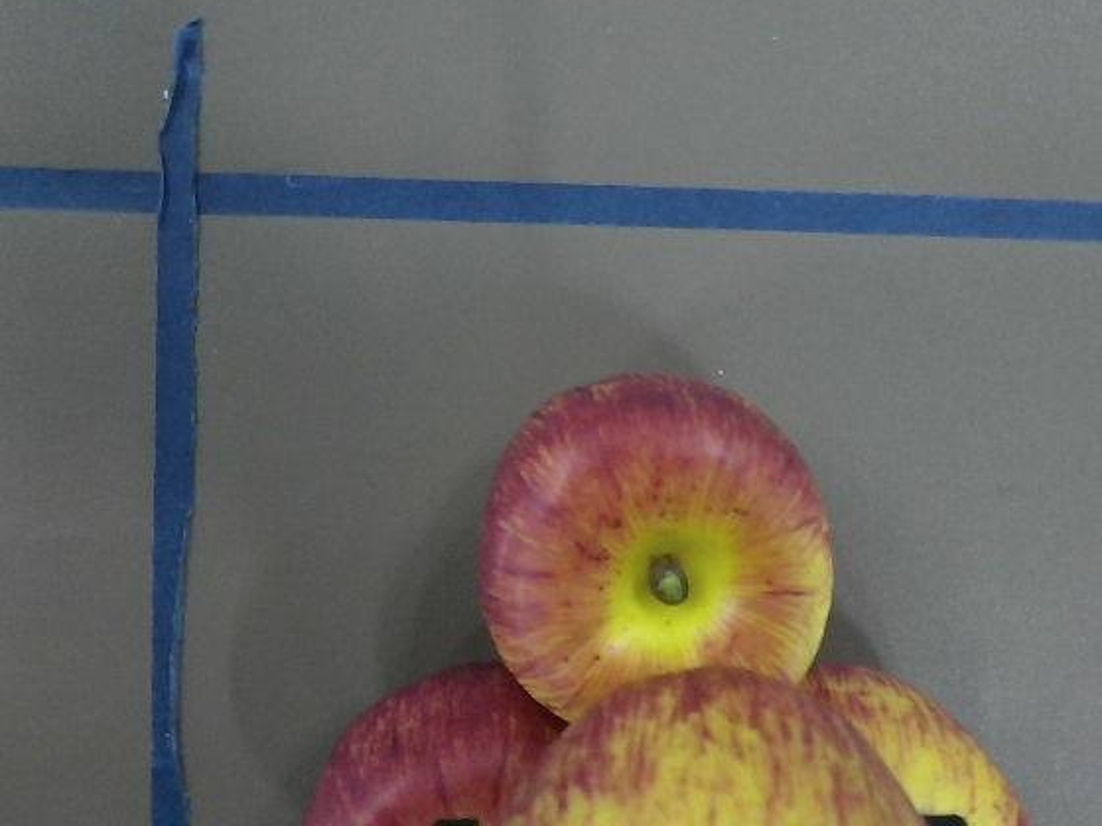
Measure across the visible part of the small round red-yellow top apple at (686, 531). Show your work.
True span ≈ 6.3 cm
Edge pixels: (482, 566), (824, 508)
Span in the image = √((824 − 482)² + (566 − 508)²) = 347 px
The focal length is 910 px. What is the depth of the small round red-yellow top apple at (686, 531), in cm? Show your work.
Distance from the camera = focal length × true span ÷ span in the image = 910 × 6.3 ÷ 347 = 16.5 cm
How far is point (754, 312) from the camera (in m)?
0.219
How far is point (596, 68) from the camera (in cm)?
21.6
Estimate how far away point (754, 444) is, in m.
0.166
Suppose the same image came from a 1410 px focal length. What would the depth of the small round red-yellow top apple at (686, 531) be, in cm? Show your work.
Distance from the camera = focal length × true span ÷ span in the image = 1410 × 6.3 ÷ 347 = 25.6 cm
